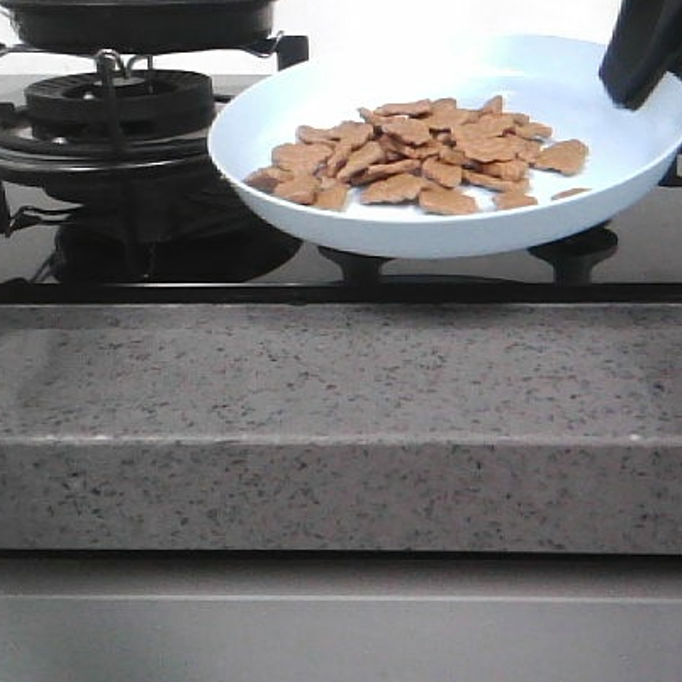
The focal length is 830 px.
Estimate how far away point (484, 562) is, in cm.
28.4
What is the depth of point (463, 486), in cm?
23.8
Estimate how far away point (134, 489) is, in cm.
24.0
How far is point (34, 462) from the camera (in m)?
0.24
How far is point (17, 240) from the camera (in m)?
0.86
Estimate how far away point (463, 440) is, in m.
0.23
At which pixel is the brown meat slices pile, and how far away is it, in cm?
(460, 156), 30.2 cm
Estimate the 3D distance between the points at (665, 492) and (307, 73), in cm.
24.9
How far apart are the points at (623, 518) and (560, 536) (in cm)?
1.9
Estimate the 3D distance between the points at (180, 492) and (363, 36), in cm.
61.4
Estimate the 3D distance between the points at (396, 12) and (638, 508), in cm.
62.7
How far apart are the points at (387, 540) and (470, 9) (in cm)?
61.9
